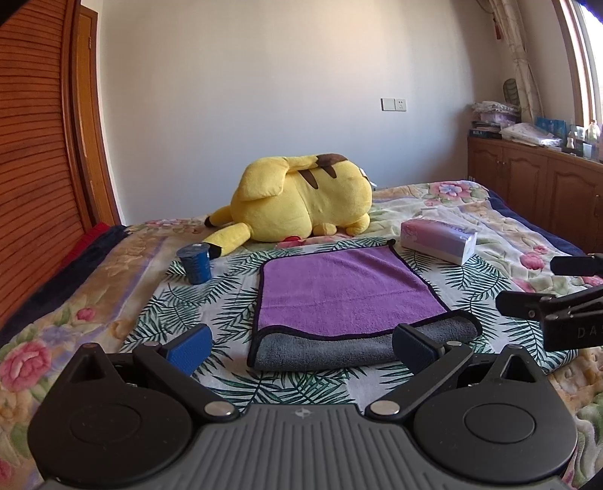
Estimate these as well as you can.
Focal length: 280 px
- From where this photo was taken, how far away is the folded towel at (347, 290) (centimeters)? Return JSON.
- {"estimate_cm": 46.1}
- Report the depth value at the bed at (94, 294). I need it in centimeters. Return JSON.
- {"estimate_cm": 49.3}
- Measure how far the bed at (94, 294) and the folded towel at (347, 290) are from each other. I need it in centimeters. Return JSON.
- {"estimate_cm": 54.2}
